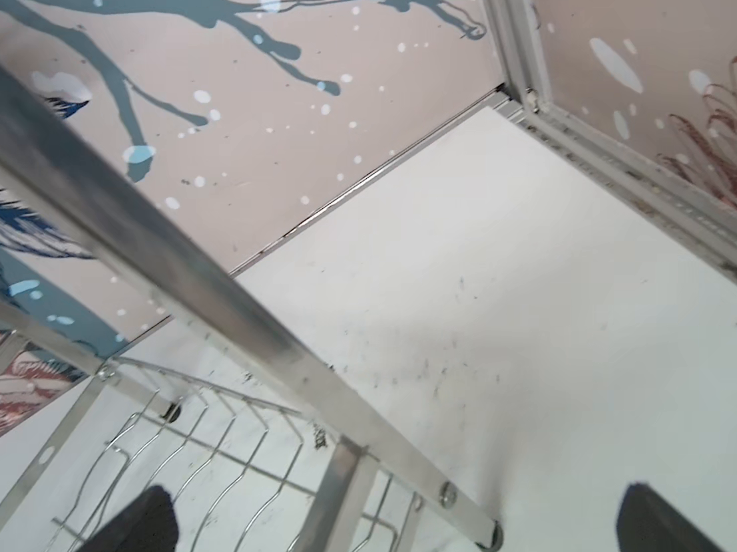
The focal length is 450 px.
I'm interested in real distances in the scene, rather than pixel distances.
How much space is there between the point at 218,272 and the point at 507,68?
1.644ft

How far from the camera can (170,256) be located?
100 millimetres

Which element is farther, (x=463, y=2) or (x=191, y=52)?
(x=463, y=2)

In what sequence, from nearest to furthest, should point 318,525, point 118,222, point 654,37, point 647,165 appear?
point 118,222 < point 318,525 < point 654,37 < point 647,165

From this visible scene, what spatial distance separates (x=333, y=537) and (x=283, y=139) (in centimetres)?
43.2

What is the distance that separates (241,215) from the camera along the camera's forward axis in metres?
0.540

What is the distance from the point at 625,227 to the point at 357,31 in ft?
1.046

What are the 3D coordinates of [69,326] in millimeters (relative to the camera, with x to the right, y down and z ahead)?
(-351, 53, 559)

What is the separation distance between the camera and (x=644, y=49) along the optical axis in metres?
0.327

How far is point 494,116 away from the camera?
47.3 cm

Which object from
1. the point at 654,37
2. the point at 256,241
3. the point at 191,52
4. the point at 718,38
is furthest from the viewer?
the point at 256,241

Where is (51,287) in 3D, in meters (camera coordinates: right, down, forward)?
(-0.352, 0.010, 0.529)

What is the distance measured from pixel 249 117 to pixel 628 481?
446mm

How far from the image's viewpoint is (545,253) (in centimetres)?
34.4

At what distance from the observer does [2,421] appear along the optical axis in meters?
0.602

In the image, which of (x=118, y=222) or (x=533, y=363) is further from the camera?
(x=533, y=363)

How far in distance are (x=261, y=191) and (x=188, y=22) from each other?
176 millimetres

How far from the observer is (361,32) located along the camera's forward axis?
45.8cm

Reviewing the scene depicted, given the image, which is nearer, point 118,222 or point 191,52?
point 118,222

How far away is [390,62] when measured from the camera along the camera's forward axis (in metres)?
0.482

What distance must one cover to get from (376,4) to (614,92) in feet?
0.812

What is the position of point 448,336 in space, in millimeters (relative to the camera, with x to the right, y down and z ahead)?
(62, 43, 344)

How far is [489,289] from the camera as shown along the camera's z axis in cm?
35.0
